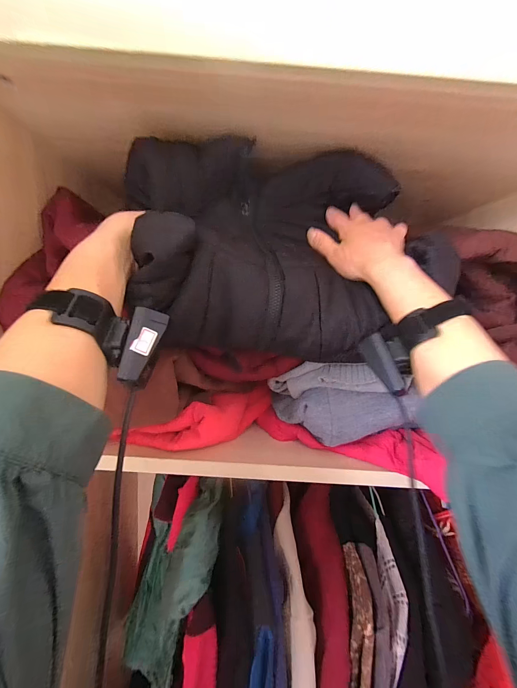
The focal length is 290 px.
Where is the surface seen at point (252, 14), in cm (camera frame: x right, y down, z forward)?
(-0.9, -49.6, 42.9)

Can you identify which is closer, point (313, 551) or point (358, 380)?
point (358, 380)

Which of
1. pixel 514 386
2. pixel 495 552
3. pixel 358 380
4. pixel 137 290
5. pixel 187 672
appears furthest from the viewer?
pixel 187 672

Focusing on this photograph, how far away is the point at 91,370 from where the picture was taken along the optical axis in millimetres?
219

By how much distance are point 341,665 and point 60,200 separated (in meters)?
0.819

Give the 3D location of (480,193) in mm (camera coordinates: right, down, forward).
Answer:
(421, -286, 541)

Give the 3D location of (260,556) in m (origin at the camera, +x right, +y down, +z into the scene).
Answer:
(0.004, 0.365, 0.491)

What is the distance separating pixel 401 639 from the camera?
432 mm

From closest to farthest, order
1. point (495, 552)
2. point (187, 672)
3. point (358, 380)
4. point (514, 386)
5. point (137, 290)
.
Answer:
point (495, 552) < point (514, 386) < point (137, 290) < point (358, 380) < point (187, 672)

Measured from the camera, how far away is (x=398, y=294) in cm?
29.8

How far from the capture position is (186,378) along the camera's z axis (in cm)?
37.3

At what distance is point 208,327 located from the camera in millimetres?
325

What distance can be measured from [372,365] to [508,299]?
0.262 m

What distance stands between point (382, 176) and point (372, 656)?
0.682 meters

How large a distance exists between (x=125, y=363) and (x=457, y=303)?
464 millimetres

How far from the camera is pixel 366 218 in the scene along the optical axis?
1.314 ft

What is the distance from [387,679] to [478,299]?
1.906 ft

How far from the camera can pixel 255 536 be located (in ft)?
1.671

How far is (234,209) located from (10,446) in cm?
34.2

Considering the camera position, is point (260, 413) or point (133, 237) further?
point (260, 413)

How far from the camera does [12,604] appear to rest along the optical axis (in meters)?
0.130

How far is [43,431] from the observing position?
6.90 inches

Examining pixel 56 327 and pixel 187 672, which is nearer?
pixel 56 327
